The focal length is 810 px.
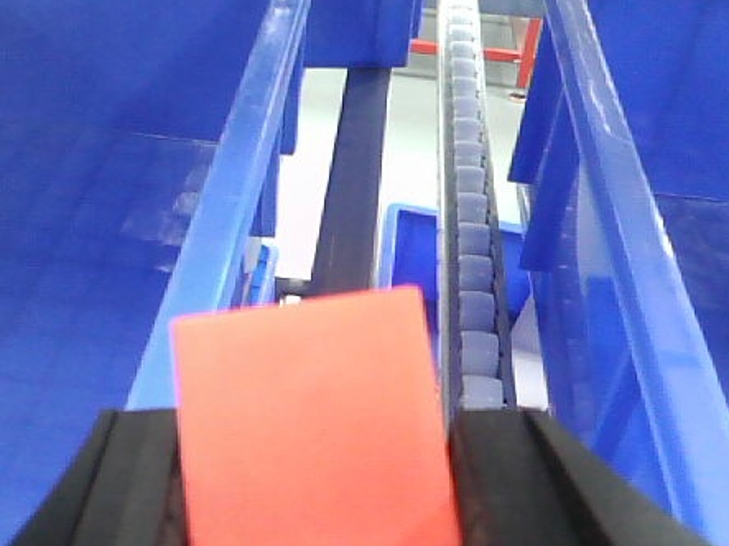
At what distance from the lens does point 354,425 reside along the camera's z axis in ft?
0.320

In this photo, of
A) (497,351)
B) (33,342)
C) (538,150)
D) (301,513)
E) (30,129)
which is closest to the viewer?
(301,513)

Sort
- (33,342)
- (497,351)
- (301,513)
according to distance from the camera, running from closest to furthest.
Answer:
1. (301,513)
2. (33,342)
3. (497,351)

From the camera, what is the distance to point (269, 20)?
1.382ft

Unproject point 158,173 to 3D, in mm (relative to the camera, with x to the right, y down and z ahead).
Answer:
(-149, -73, 584)

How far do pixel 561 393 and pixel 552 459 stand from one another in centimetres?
35.2

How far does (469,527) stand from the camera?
9.7 centimetres

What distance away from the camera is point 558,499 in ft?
0.304

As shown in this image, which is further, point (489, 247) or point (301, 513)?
point (489, 247)

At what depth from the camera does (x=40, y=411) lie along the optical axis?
42.1cm

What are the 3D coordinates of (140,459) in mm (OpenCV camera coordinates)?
(-27, 22, 97)

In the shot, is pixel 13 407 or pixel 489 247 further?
pixel 489 247

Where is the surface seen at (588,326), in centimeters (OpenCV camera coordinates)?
(10.6, 2.5, 39.5)

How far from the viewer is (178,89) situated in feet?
1.951

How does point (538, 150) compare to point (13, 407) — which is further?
point (538, 150)

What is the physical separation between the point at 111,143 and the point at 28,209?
0.092 m

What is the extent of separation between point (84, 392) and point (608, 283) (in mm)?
272

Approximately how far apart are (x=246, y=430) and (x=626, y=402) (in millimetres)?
240

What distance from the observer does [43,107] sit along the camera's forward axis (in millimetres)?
610

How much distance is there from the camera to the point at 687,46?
54.7cm

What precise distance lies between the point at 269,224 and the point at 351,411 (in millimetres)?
413

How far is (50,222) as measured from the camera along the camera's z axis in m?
0.535
